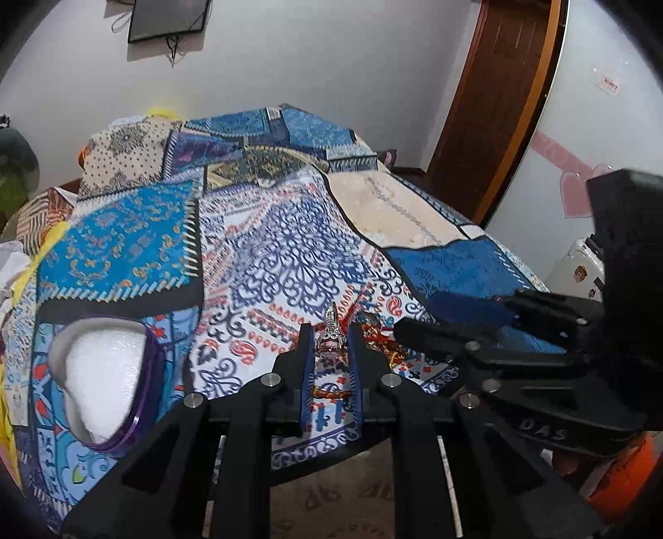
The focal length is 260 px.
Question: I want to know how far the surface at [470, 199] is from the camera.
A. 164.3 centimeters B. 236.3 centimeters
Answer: A

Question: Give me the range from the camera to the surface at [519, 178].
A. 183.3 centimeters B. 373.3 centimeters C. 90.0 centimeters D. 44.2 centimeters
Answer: C

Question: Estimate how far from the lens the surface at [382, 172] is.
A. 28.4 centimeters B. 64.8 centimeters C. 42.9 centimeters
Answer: C

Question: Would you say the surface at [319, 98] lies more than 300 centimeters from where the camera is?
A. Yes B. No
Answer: B

